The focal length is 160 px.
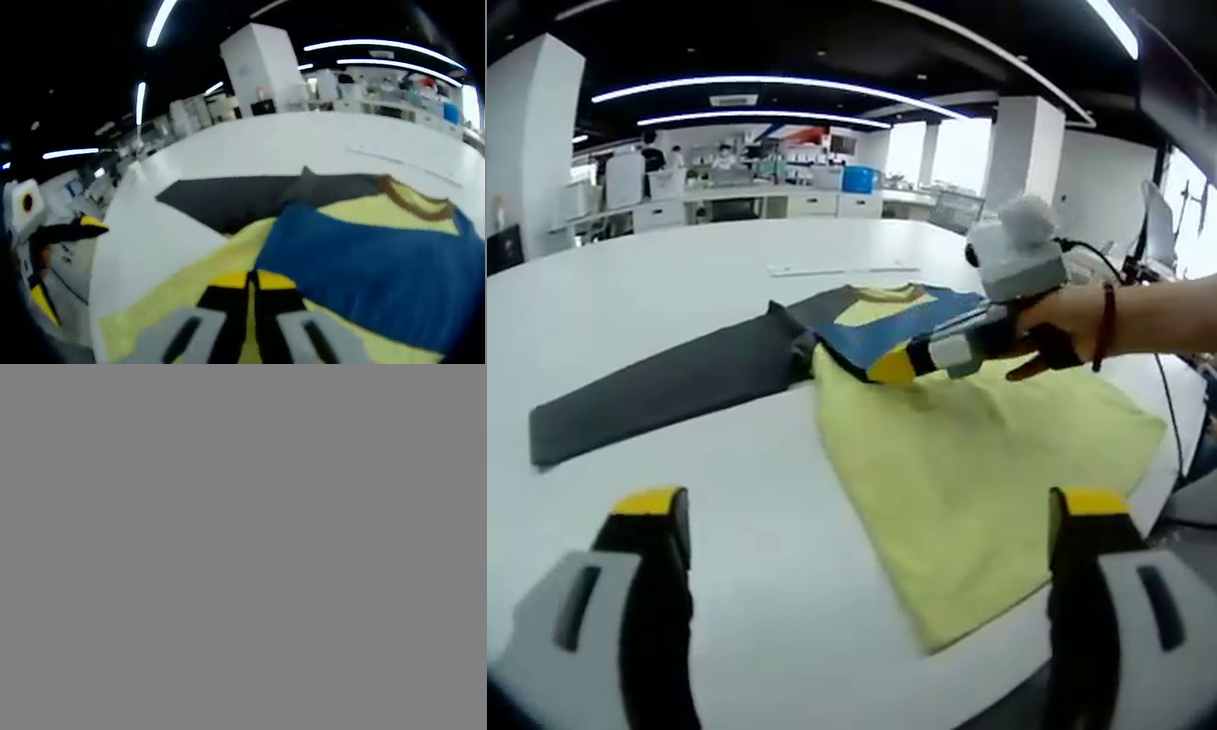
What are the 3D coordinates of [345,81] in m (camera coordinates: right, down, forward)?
(2.367, -2.864, 2.593)

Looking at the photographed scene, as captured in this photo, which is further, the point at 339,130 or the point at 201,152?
the point at 201,152

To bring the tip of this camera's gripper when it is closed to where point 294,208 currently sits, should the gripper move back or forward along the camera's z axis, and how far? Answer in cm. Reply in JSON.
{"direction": "forward", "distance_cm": 4.0}

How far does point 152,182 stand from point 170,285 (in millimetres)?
456

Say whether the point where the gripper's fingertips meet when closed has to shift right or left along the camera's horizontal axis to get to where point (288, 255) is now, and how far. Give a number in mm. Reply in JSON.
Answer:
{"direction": "right", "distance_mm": 21}

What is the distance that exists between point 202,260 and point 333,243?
0.426 feet

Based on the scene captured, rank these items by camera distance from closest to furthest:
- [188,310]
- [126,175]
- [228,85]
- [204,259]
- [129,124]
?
[188,310] < [204,259] < [126,175] < [228,85] < [129,124]

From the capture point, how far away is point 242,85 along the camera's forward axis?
8.054 feet

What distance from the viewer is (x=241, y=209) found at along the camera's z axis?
214mm

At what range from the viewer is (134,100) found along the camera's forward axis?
127.11 inches

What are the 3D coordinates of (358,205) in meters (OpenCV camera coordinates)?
(0.128, 0.009, 0.155)

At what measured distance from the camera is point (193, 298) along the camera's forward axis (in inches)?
4.64

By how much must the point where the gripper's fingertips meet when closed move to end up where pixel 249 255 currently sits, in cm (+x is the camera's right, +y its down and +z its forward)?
(-1.0, 0.0, 1.7)

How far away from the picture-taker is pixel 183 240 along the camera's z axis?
19.2 cm

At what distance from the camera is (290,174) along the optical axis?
25.6cm

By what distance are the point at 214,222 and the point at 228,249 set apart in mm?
61

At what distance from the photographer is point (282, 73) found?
213.8cm

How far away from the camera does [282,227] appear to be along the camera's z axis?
151 mm

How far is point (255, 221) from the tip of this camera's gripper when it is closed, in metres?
0.06

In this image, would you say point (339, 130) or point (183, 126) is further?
point (183, 126)

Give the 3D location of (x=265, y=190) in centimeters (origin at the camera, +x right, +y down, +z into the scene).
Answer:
(2.5, -1.1, 23.8)

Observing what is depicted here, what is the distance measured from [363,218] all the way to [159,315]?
22.9 cm

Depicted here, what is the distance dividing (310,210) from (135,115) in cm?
640.5

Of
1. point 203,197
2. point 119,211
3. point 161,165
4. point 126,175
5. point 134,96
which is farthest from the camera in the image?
point 134,96

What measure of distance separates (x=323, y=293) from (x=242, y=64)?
3.20 meters

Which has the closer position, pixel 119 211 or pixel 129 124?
pixel 119 211

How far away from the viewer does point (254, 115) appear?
2482mm
